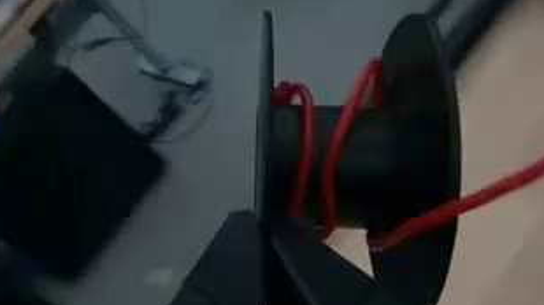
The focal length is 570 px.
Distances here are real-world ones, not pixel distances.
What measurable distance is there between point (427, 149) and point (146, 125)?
8.165ft

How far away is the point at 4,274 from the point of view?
0.829 meters

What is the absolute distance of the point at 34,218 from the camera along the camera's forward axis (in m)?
1.912

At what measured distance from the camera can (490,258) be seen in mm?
350

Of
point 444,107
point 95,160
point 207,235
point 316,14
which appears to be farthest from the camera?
point 316,14

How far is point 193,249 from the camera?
1813 millimetres

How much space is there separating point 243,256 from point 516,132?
0.357m

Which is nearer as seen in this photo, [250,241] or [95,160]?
[250,241]

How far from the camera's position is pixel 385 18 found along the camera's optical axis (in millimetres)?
2015

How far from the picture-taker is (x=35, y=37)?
2275mm

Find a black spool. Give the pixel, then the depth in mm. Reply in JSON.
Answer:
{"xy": [381, 158], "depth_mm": 127}

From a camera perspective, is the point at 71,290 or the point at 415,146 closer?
the point at 415,146

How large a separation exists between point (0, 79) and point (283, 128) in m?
2.414

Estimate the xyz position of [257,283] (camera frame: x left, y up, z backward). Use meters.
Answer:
(0.002, -0.018, -0.077)

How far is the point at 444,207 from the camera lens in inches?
4.63

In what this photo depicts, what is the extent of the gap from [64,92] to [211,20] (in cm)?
117.9

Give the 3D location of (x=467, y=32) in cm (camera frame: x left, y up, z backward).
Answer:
(-15.7, 9.8, -47.5)

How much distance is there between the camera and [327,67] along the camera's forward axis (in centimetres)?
203.7
